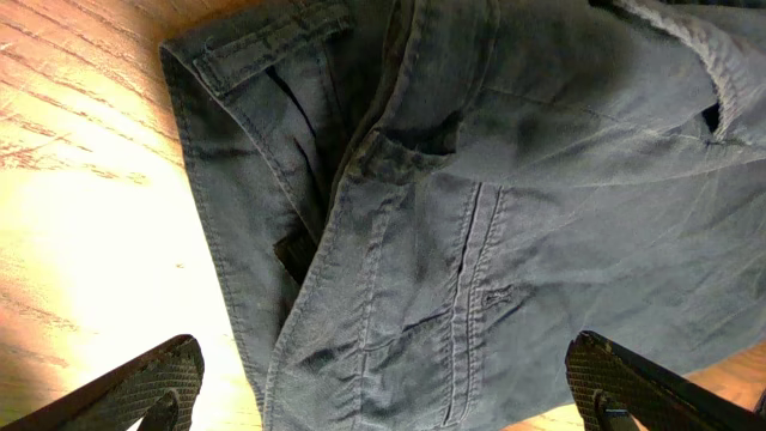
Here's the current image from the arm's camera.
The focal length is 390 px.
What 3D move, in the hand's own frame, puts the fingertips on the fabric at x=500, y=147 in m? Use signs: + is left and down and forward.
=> [-0.044, -0.031, +0.072]
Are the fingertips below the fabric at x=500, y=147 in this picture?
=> yes
